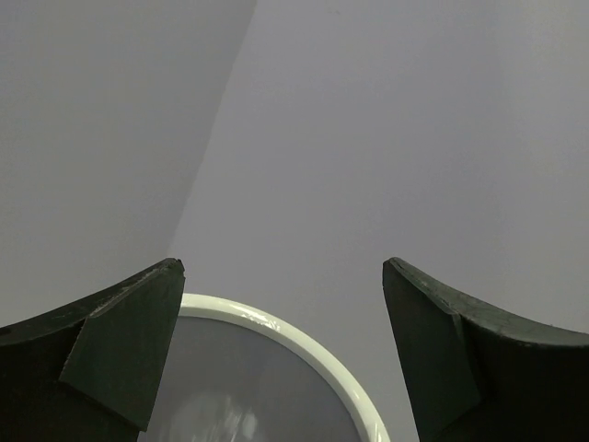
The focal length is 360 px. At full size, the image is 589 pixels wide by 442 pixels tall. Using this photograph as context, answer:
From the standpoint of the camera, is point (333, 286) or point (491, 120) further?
point (333, 286)

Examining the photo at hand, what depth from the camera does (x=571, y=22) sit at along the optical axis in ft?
1.399

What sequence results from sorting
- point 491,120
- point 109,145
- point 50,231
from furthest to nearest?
point 491,120 > point 109,145 > point 50,231

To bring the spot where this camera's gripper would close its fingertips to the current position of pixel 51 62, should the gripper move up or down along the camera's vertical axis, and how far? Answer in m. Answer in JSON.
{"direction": "up", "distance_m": 0.181}

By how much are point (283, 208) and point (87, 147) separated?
10.83 inches

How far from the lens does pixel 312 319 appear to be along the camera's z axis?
57.3 cm

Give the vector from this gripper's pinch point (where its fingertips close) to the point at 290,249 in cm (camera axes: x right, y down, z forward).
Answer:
(-0.5, 2.0, 42.0)

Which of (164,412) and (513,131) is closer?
(164,412)

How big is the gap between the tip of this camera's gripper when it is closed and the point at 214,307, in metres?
0.210

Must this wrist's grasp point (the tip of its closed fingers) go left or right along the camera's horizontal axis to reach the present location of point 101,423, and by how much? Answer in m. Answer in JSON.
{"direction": "left", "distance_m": 0.043}

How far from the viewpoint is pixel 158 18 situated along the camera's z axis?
431mm

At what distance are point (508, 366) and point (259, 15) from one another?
58.5 centimetres

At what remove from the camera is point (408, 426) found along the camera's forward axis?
0.550 m

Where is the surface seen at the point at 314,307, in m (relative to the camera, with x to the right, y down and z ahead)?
(0.027, 0.128, 0.569)

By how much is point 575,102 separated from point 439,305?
48.5 cm

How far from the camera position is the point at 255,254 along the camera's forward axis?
23.14 inches

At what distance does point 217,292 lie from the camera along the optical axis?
2.027 ft

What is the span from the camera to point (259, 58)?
1.774 feet

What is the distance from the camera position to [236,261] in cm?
59.9

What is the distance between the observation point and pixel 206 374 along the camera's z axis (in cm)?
34.6

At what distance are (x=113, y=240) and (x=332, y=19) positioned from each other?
1.430ft

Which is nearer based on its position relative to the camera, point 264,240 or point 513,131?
point 513,131

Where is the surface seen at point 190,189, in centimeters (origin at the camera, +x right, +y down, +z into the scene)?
(-18.1, -6.2, 60.7)

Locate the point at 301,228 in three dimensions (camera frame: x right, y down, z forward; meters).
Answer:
(0.007, 0.004, 0.559)

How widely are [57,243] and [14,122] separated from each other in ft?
0.462

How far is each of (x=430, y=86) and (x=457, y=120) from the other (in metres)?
0.058

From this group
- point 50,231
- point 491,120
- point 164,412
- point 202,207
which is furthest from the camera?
point 202,207
